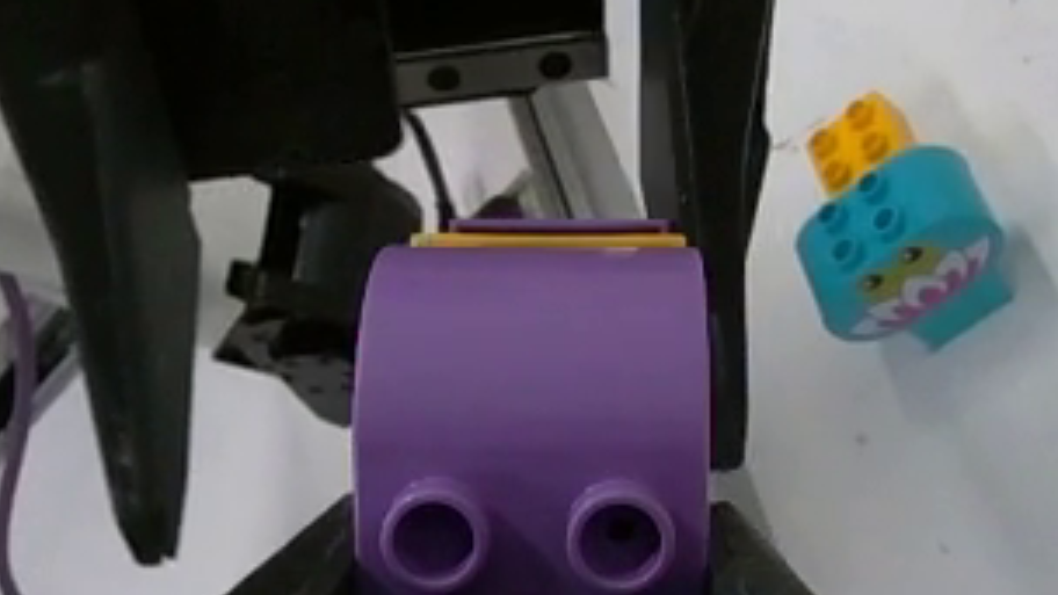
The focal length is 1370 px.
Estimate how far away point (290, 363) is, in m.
0.50
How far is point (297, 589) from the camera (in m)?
0.11
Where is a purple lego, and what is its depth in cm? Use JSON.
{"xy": [530, 377], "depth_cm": 12.1}
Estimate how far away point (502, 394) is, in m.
0.12
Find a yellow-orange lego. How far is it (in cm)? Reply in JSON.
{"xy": [868, 130], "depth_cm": 45.9}
